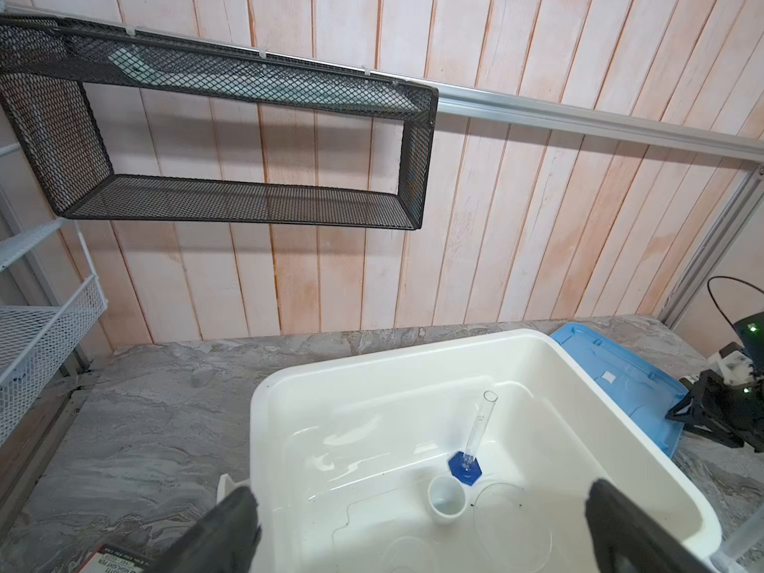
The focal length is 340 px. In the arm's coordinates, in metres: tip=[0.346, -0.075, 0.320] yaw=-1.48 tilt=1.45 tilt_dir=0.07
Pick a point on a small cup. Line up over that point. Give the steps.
Small cup: at (445, 490)
Spot straight below the gripper: below the picture
Gap right in the picture ≈ 0.069 m
Gap up in the picture ≈ 0.166 m
Picture right, in the arm's axes = (cos(yaw), sin(yaw)) = (cos(-1.48), sin(-1.48)) = (0.091, -0.996)
Picture up, in the arm's axes = (-sin(yaw), cos(yaw)) = (0.996, 0.091)
Move = gap right · picture right + gap up · picture up = 0.069 · (0.091, -0.996) + 0.166 · (0.996, 0.091) = (0.172, -0.054) m
New position = tip + move = (0.346, -0.075) + (0.172, -0.054) = (0.518, -0.129) m
Distance to move = √(0.172² + (-0.054)²) = 0.180 m
Lined up before the move (within 0.02 m)? 0.180 ≥ 0.02, so no
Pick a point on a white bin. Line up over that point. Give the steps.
White bin: at (362, 423)
Spot straight below the gripper: below the picture
Gap right in the picture ≈ -0.033 m
Gap up in the picture ≈ 0.192 m
Picture right, in the arm's axes = (cos(yaw), sin(yaw)) = (cos(-1.48), sin(-1.48)) = (0.091, -0.996)
Picture up, in the arm's axes = (-sin(yaw), cos(yaw)) = (0.996, 0.091)
Move = gap right · picture right + gap up · picture up = -0.033 · (0.091, -0.996) + 0.192 · (0.996, 0.091) = (0.188, 0.050) m
New position = tip + move = (0.346, -0.075) + (0.188, 0.050) = (0.534, -0.025) m
Distance to move = √(0.188² + 0.050²) = 0.195 m
Lined up before the move (within 0.02 m)? 0.195 ≥ 0.02, so no
